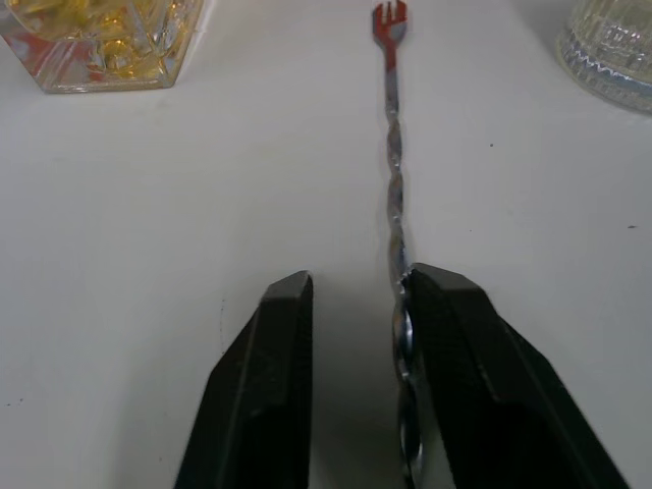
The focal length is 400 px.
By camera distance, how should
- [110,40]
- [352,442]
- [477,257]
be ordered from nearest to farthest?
[352,442]
[477,257]
[110,40]

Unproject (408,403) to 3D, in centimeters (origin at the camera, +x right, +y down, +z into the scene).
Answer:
(1.8, 3.4, 8.5)

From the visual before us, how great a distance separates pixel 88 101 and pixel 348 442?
153 millimetres

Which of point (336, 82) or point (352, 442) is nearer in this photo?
point (352, 442)

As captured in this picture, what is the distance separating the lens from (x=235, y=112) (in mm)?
144

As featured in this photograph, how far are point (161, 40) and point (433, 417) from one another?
15.6 cm

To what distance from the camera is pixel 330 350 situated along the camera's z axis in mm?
93

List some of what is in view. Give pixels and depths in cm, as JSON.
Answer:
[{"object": "twisted stem", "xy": [391, 153], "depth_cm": 12.5}]

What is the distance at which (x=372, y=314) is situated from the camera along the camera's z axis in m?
0.10

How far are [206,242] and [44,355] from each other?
4.7 centimetres

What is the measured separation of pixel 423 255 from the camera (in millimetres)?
105

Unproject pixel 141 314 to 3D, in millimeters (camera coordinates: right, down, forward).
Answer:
(-46, 18, 103)

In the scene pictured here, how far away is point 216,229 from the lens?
11.5 cm

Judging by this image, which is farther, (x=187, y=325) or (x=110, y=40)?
(x=110, y=40)

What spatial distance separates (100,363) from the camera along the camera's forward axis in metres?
0.10

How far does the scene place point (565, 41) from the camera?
135 millimetres

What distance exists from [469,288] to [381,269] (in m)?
0.03

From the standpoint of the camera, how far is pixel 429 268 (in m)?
0.10
